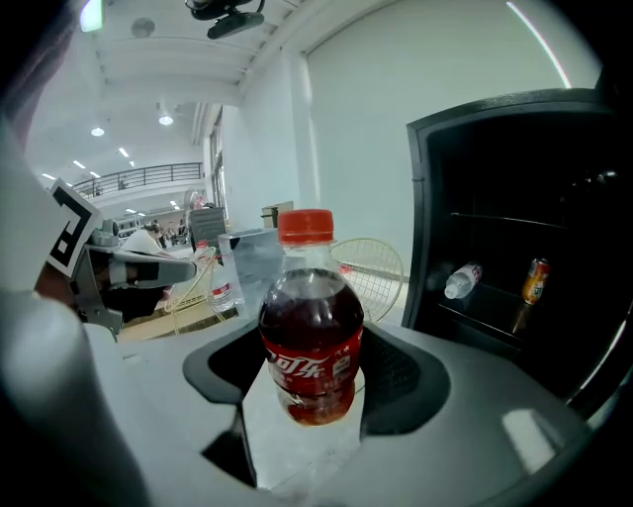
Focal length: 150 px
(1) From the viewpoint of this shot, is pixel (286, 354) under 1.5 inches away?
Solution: No.
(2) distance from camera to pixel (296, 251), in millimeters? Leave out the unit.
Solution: 88
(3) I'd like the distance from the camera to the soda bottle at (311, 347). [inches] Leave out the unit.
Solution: 2.9
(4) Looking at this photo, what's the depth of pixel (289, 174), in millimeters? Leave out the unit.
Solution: 1115
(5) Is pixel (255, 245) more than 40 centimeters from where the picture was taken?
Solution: Yes.
